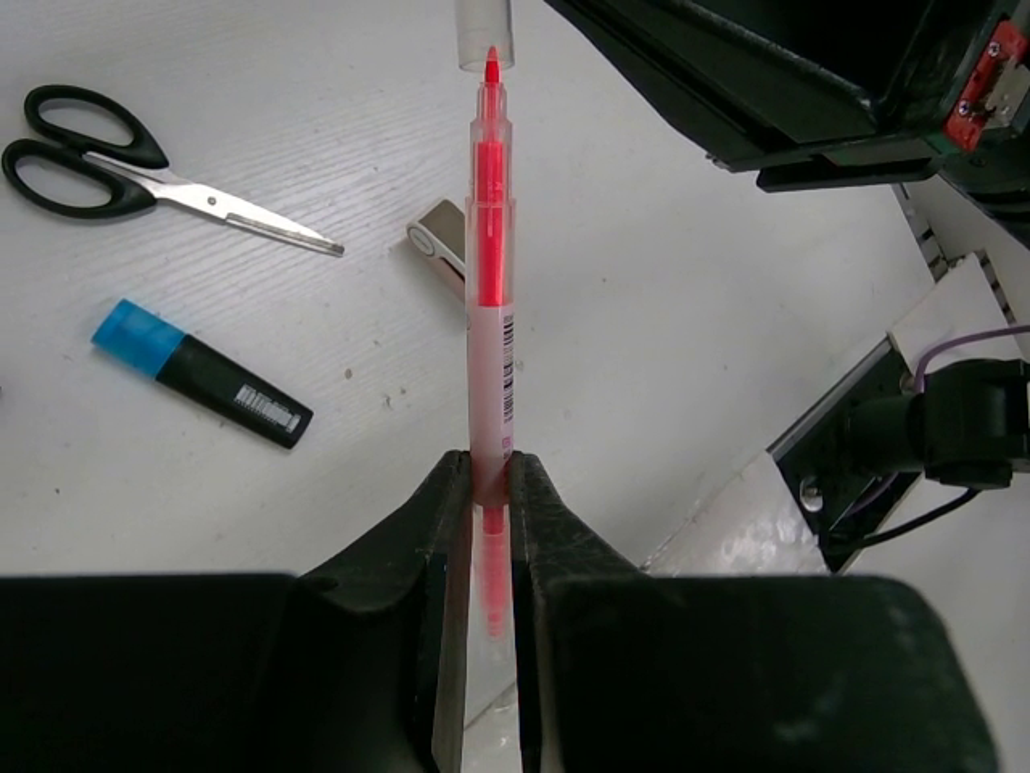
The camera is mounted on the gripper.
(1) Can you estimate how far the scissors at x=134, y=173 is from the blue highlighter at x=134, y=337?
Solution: Estimated: 3.4 in.
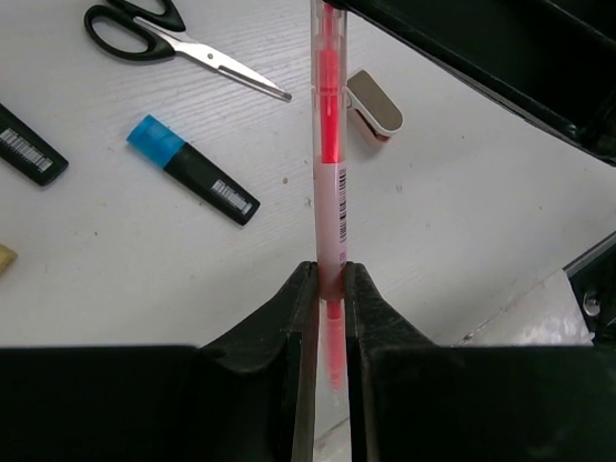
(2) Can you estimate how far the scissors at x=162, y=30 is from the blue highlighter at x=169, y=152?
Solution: Estimated: 3.8 in.
